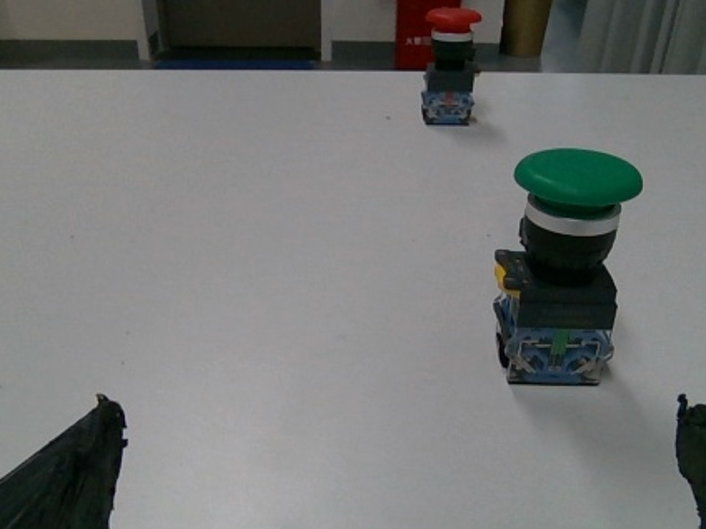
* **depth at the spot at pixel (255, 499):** 19.8 cm.
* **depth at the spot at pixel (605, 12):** 178.1 cm.
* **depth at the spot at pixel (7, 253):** 32.3 cm.
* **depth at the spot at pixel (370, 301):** 29.1 cm.
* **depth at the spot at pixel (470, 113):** 50.9 cm.
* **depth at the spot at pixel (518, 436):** 22.2 cm.
